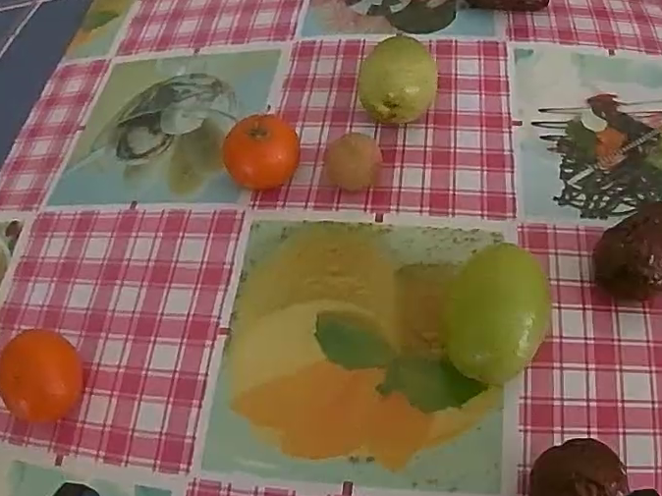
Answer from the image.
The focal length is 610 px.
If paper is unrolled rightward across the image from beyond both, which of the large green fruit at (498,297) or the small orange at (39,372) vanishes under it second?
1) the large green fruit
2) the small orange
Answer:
1)
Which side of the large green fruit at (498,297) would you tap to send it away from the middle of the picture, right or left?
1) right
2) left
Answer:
2)
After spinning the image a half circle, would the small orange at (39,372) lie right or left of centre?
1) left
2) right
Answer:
2)
